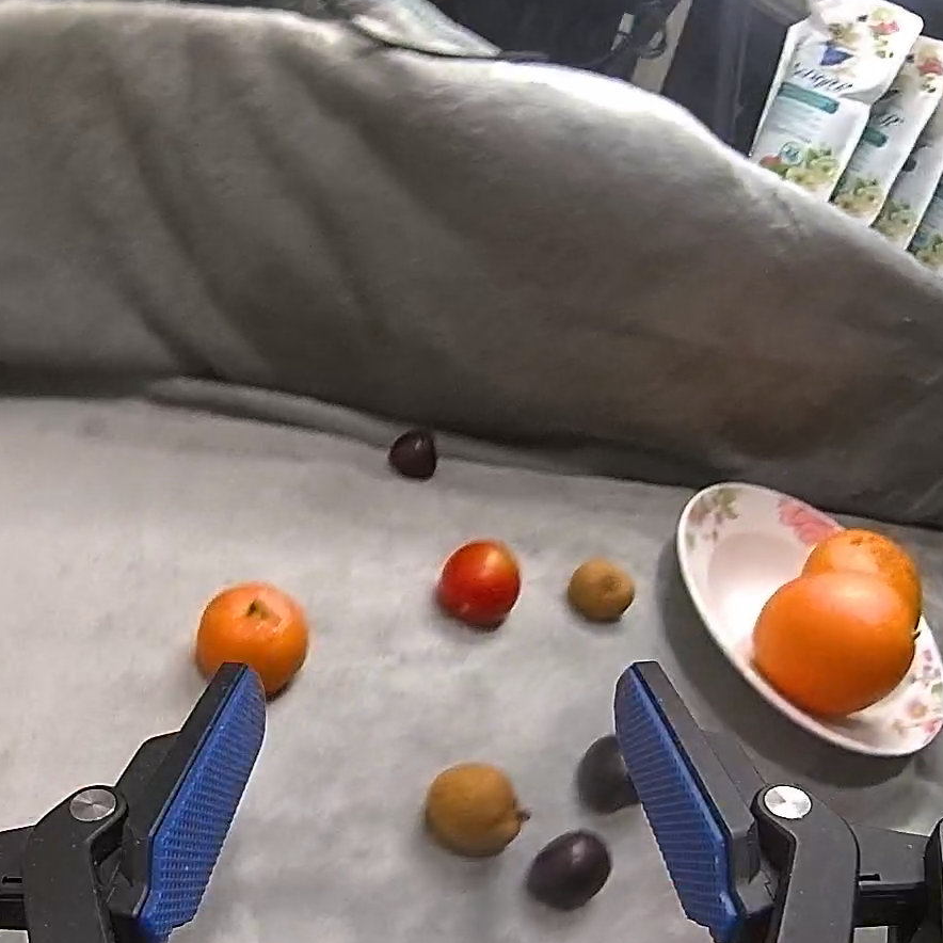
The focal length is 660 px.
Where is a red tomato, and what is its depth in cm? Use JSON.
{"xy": [480, 575], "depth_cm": 25.0}
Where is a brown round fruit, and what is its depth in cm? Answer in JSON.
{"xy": [474, 816], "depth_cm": 17.6}
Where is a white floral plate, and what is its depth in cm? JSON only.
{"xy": [747, 541], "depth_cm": 33.6}
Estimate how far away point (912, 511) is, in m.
0.444
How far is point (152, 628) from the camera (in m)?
0.213
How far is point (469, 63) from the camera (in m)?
0.238
